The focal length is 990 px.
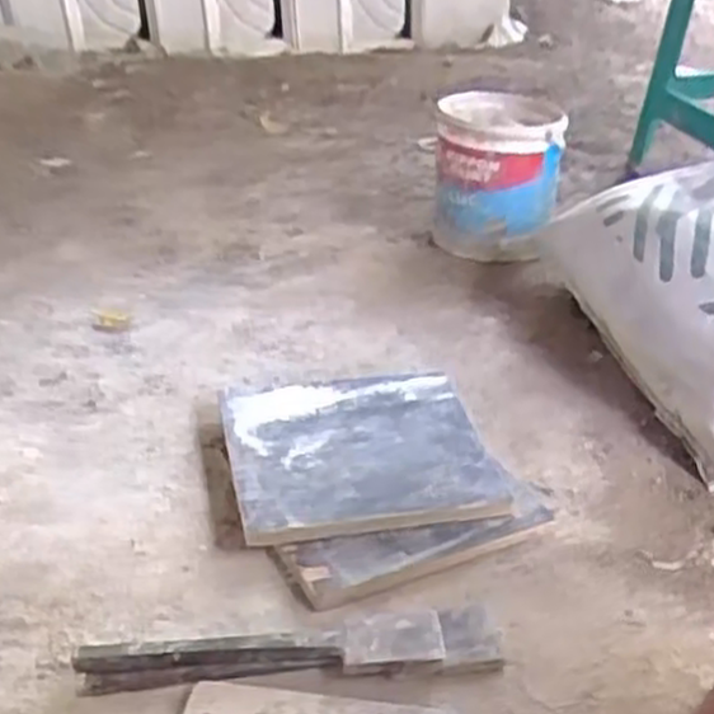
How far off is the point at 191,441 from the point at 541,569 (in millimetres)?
386

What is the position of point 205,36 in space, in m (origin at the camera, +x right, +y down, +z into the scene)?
(-0.311, -0.676, 2.288)

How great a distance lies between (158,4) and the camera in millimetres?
2196

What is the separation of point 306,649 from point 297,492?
0.17 m

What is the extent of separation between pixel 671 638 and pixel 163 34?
185.4cm

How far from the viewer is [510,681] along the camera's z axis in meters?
0.75

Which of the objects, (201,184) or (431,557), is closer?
(431,557)

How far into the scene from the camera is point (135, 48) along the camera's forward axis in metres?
2.19

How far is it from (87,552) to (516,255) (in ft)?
2.47

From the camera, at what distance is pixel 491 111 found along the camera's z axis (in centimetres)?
143.2

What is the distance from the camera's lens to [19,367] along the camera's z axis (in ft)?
3.69

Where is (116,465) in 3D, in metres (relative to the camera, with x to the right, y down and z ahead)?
(-0.228, 0.108, 0.988)

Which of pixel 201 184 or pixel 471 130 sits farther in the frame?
pixel 201 184

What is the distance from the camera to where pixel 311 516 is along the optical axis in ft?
2.89

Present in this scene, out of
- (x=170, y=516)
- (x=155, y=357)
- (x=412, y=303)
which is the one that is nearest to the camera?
(x=170, y=516)

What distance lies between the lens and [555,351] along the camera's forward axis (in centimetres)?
118.4

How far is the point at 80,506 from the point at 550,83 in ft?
5.60

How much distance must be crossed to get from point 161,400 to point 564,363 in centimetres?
45.6

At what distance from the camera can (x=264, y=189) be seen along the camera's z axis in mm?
1611

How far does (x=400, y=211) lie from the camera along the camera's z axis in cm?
158.0

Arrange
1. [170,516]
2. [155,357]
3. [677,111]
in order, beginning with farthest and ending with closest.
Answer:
[677,111]
[155,357]
[170,516]

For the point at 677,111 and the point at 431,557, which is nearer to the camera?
the point at 431,557

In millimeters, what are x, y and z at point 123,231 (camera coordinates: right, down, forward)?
(-313, -166, 1452)
